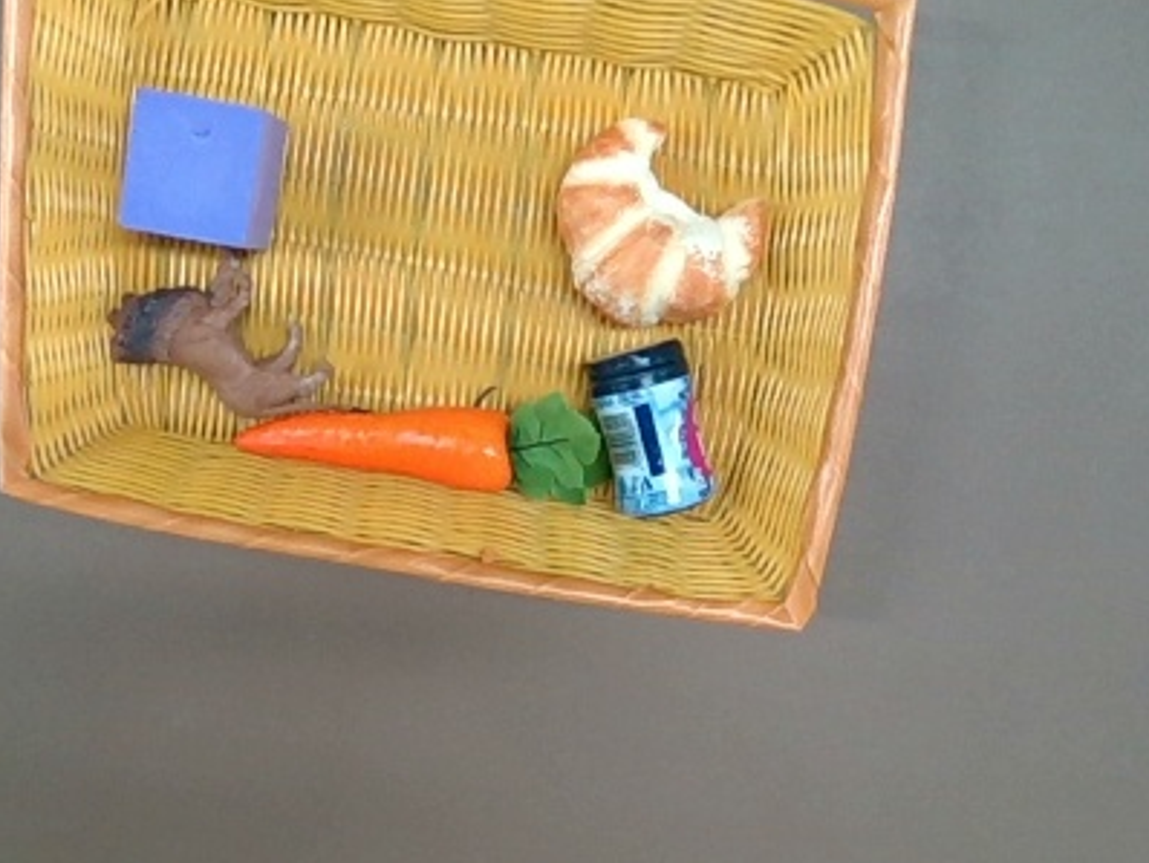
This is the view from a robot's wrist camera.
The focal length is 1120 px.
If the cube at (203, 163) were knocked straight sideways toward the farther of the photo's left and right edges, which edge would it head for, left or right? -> Right.
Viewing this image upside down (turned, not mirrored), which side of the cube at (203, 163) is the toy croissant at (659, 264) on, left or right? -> Left.
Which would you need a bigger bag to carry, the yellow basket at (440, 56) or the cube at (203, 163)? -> The yellow basket.
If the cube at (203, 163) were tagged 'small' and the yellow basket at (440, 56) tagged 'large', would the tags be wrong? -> No.
